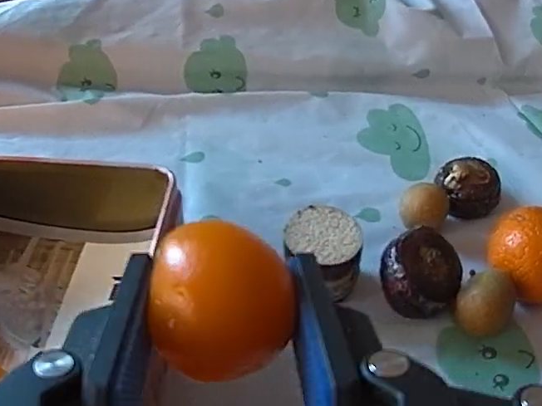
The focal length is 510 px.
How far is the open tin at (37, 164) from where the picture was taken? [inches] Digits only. 9
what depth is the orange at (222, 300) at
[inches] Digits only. 4
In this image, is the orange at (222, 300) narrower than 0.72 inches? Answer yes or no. No.
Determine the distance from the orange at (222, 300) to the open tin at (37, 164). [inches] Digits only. 6
